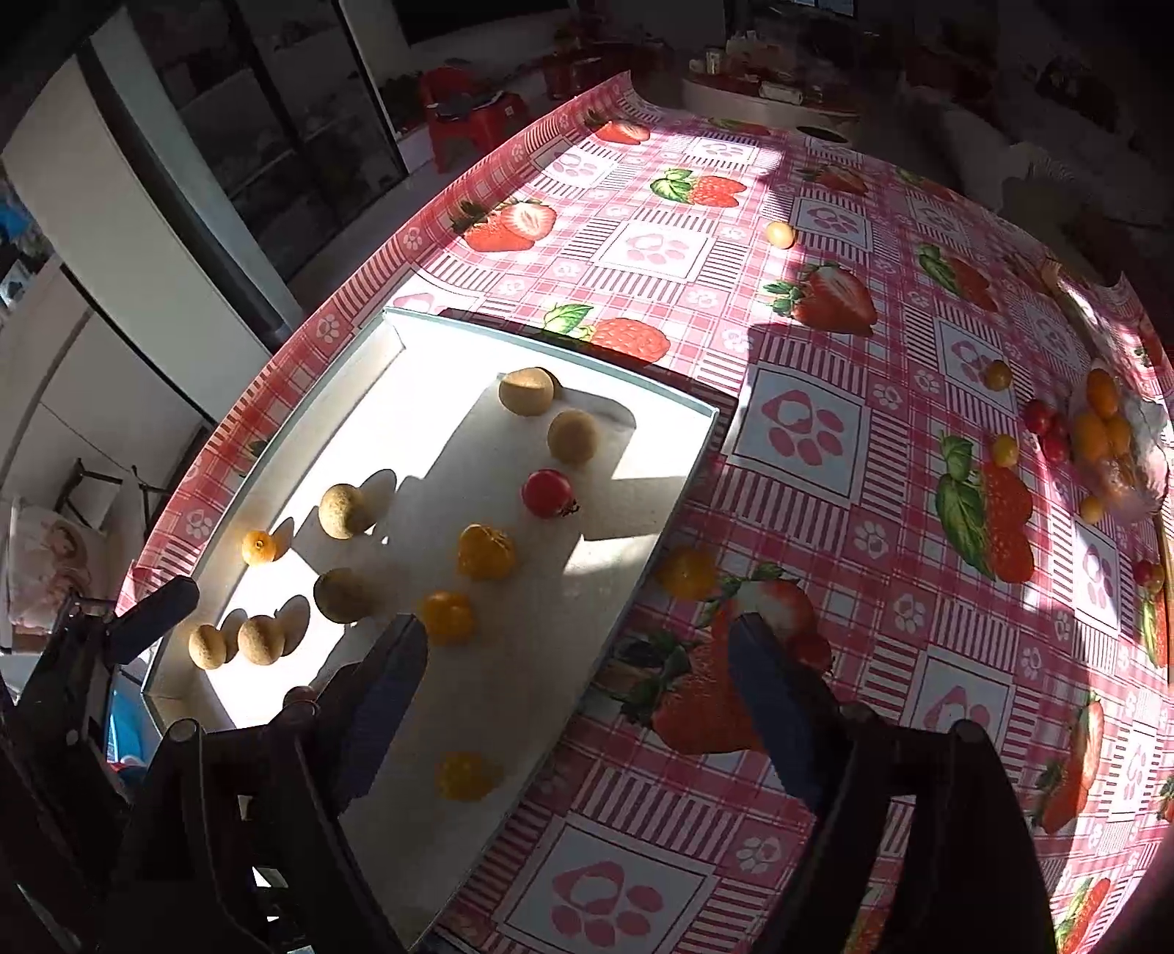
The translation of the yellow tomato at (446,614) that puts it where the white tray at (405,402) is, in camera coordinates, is 4.8 cm to the left, 10.2 cm up and 7.5 cm forward.
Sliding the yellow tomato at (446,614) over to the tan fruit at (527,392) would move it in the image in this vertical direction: up.
